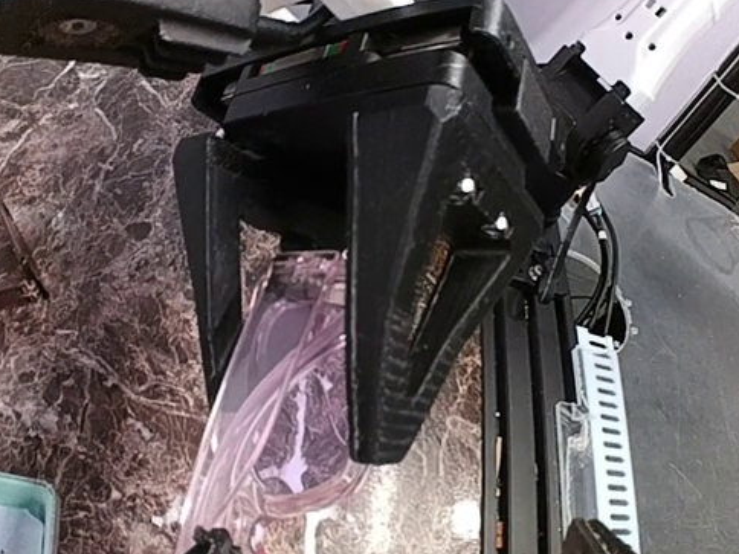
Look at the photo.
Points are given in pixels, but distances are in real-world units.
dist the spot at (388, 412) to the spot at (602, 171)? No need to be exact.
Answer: around 31 cm
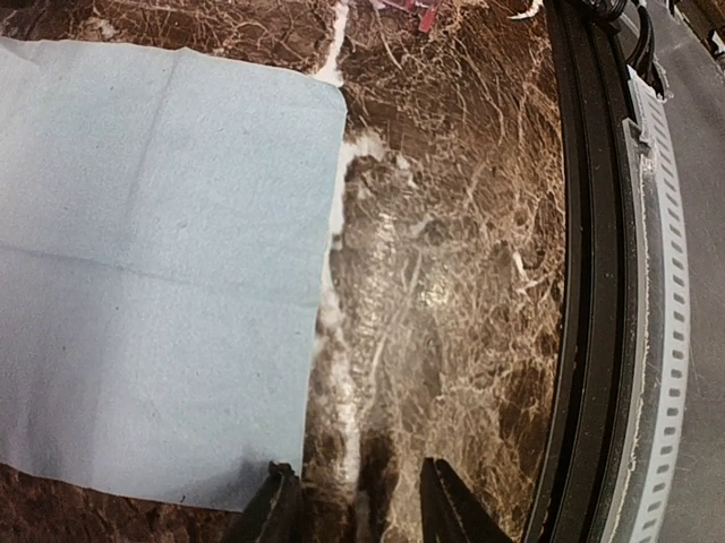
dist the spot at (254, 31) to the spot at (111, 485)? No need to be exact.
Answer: around 15 cm
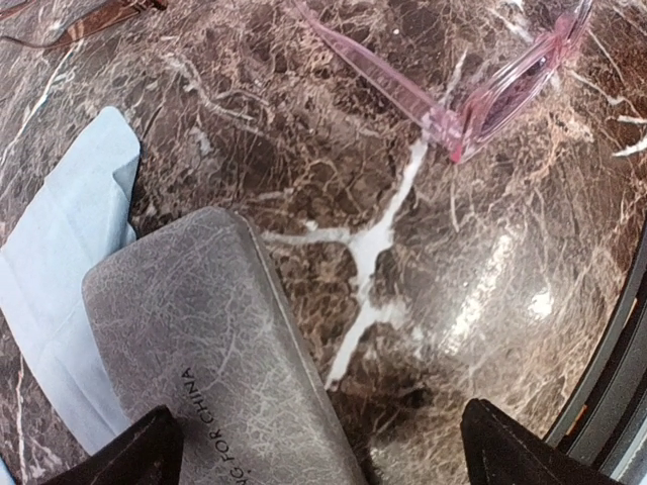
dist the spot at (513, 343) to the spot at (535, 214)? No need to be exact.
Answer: around 5 cm
